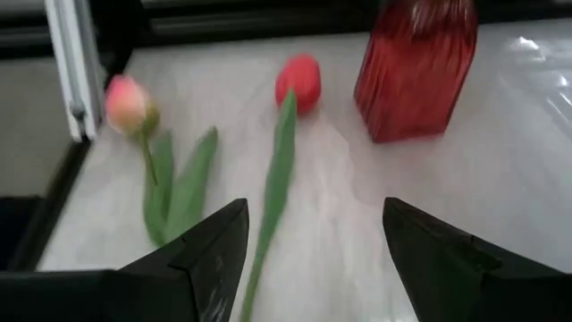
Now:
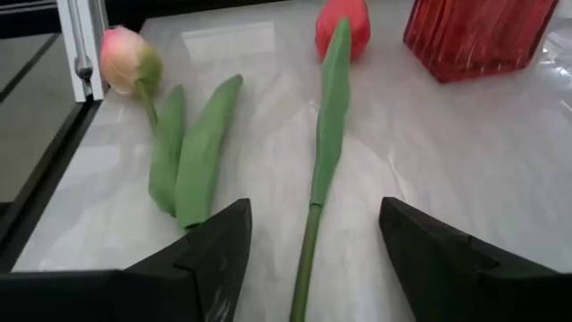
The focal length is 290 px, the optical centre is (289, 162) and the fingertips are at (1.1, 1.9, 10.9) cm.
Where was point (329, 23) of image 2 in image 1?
[283, 88]
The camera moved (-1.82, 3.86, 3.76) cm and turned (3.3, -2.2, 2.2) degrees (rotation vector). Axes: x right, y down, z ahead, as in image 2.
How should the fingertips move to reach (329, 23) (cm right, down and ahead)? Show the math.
Same point in image 1: (283, 88)
Lens distortion: small
With the camera's turn undone = (283, 88) rotated by (-3.3, 2.2, -2.2) degrees = (292, 106)
Parallax in y = 106 − 23 = 83 px
Pixels from centre = 106 − 162 = -56 px
Depth = (focal length × move down − pixels from centre × move ahead) / parallax = (290 × 3.86 − (-56) × 3.76) / 83 = (1119.4 − (-210.56)) / 83 = 1329.96 / 83 = 16.0 cm
Right of the camera = (x − centre x) × depth / focal length = (329 − 289) × 16.0 / 290 = 2.2 cm
Down from the camera = (y − centre y) × depth / focal length = (23 − 162) × 16.0 / 290 = -7.7 cm
From the fingertips = (right, down, depth) − fingertips = (2.2, -7.7, 16.0) − (1.1, 1.9, 10.9) = (1.1, -9.6, 5.1) cm
If I closed now, would that point be between the fingertips? no
